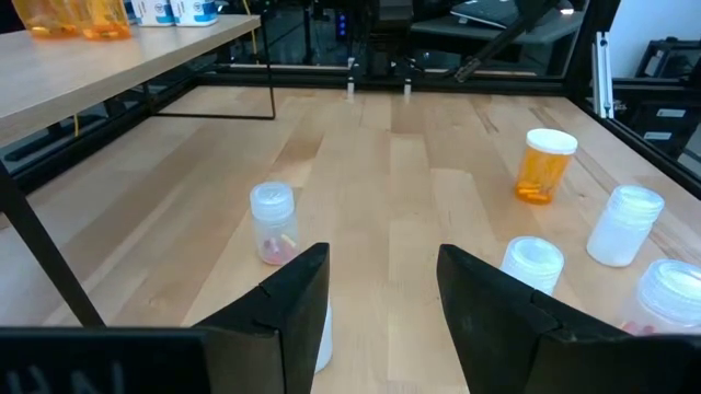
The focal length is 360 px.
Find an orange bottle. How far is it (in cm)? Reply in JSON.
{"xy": [551, 149], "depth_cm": 33.0}
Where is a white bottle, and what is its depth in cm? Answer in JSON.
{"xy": [198, 15], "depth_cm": 38.2}
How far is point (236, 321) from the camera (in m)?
0.061
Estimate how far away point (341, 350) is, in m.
0.227
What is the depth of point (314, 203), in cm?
36.8
